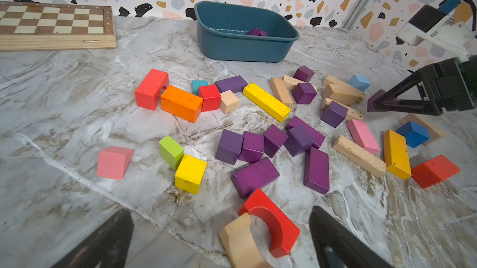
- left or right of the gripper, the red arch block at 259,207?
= right
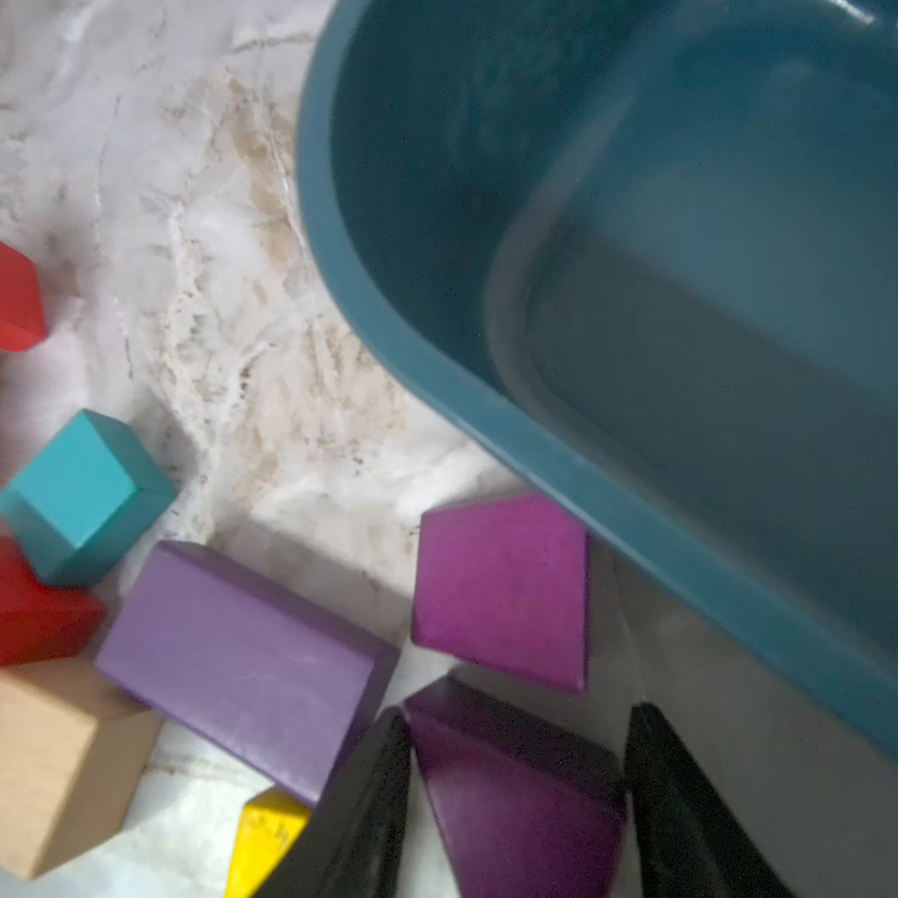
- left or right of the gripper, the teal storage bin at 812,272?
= right
